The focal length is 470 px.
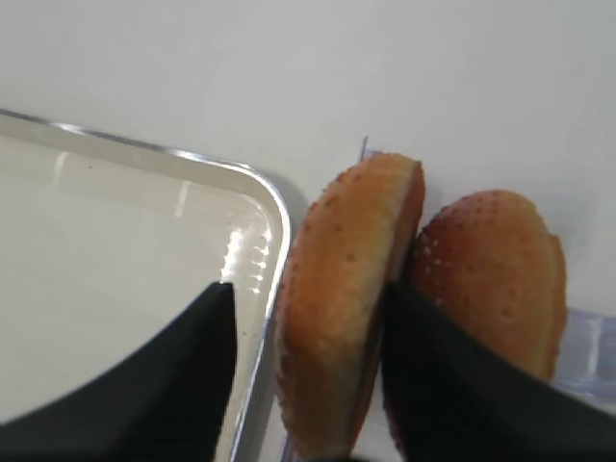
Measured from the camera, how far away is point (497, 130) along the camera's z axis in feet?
0.718

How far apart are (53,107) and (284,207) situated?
0.445 feet

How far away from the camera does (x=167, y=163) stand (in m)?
0.218

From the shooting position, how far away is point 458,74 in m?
0.224

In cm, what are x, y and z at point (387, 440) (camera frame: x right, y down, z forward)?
(3.4, 9.8, 20.8)

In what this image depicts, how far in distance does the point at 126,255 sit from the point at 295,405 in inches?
5.74

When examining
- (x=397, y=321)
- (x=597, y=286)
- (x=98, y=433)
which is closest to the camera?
(x=98, y=433)

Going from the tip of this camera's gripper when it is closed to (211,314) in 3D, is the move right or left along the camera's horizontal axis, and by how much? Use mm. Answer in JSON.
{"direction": "left", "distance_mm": 20}

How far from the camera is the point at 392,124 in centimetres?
22.6

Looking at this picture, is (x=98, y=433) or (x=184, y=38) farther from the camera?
(x=184, y=38)

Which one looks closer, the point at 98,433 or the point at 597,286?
the point at 98,433

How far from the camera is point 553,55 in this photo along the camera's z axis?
21.9cm

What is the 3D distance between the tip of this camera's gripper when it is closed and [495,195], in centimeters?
6.8

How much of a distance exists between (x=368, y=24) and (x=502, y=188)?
102mm

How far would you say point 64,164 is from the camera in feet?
0.774

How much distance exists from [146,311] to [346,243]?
0.484ft

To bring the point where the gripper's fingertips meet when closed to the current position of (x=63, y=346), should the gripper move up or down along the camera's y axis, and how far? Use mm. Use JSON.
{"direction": "down", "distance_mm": 37}

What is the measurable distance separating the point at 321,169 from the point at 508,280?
125mm

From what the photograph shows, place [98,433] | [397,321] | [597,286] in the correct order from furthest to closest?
[597,286], [397,321], [98,433]

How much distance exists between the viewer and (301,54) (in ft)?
0.769

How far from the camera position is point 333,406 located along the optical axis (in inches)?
4.20

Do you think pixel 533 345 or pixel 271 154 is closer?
pixel 533 345

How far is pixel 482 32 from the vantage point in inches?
8.84

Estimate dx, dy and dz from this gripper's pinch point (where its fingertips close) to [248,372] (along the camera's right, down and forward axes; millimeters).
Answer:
(-27, 45, 89)

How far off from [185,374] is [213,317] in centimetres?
2.0

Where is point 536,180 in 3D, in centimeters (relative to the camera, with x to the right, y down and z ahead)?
(10.2, -1.6, 21.4)

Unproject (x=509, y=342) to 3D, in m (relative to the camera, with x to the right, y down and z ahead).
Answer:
(0.047, 0.030, 0.113)
